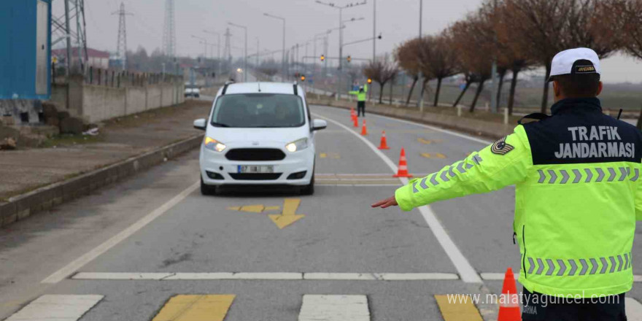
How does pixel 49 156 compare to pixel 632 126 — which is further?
pixel 49 156

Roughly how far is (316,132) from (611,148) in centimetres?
3095

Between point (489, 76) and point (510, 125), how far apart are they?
2665cm

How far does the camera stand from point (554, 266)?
3.57 m

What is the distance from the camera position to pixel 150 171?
18766 millimetres

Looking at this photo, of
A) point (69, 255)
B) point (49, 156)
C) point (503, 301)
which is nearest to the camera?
point (503, 301)

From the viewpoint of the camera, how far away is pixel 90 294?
723 cm

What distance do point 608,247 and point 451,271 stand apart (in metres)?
4.68

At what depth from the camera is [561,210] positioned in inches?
140

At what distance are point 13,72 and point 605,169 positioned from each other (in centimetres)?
2122

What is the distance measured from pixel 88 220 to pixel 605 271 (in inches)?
356

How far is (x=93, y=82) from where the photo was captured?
101 feet

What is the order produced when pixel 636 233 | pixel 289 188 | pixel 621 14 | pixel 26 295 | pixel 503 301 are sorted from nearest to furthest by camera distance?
pixel 503 301 → pixel 26 295 → pixel 636 233 → pixel 289 188 → pixel 621 14

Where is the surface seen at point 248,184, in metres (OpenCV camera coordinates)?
(-1.19, 0.39, 14.27)

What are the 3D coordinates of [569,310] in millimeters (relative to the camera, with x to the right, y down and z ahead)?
(1007, 607, 3539)

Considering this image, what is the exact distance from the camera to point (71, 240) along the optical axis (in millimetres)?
9992

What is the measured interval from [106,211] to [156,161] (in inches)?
327

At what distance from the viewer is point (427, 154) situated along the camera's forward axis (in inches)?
933

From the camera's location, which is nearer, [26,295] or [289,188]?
[26,295]

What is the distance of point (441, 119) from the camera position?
46.2 metres

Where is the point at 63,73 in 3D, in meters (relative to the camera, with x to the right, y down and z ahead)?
(-8.27, -2.80, 28.08)

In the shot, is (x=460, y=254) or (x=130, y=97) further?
(x=130, y=97)

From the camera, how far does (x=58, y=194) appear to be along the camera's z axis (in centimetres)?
1311
